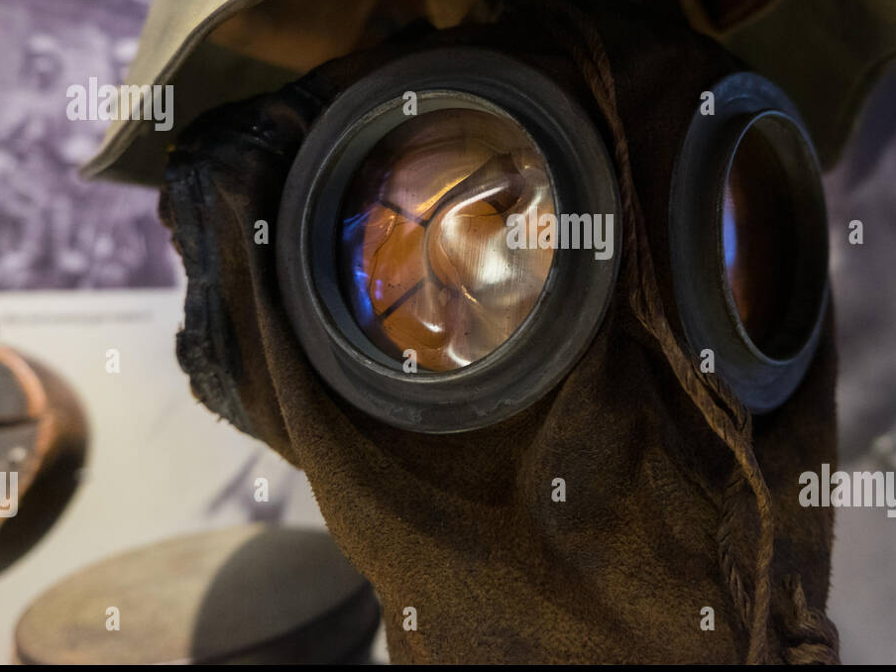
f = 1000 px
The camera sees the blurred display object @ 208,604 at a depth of 36 cm.
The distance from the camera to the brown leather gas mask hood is 25 cm.
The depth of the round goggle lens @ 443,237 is 26 cm.
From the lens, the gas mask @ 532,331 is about 24 cm away.
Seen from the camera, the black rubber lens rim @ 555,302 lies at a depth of 24 cm.
